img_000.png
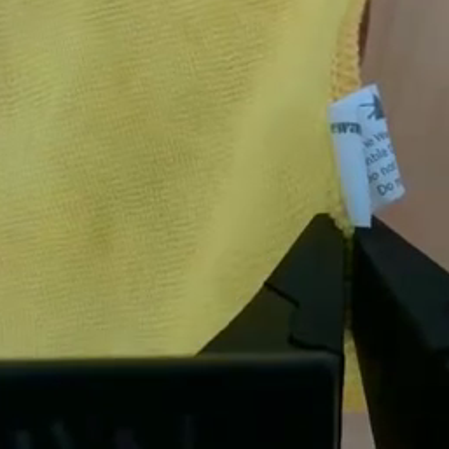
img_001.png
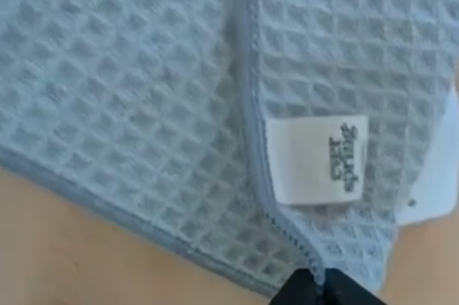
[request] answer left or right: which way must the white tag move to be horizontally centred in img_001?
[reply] left
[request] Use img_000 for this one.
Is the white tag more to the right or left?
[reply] right
